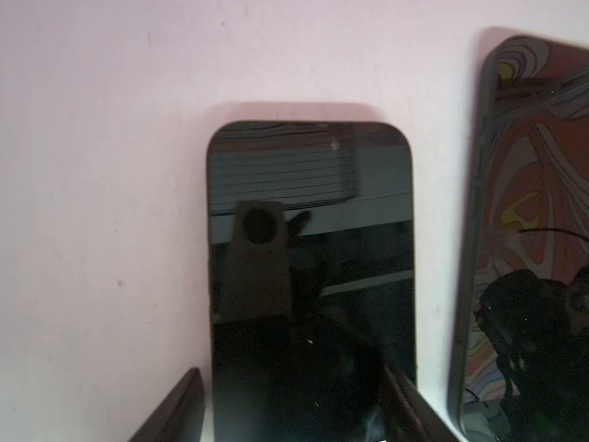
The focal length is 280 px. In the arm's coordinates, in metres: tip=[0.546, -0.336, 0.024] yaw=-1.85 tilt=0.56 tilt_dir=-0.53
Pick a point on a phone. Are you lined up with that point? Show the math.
Phone: pixel (564, 114)
Going straight down, the gripper lands at: (290, 385)
Error right in the image: about 0.106 m
Error up in the image: about 0.092 m
Image right, in the arm's axes = (cos(yaw), sin(yaw)) = (cos(-1.85), sin(-1.85)) = (-0.276, -0.961)
Image up, in the arm's axes = (-sin(yaw), cos(yaw)) = (0.961, -0.276)
Move = error right * image right + error up * image up = 0.106 * (-0.276, -0.961) + 0.092 * (0.961, -0.276) = (0.059, -0.127) m
Target = tip + move = (0.546, -0.336) + (0.059, -0.127) = (0.605, -0.463) m
Length of the move = sqrt(0.059^2 + (-0.127)^2) = 0.140 m
Lined up (within 0.02 m)? 0.140 >= 0.02, so no
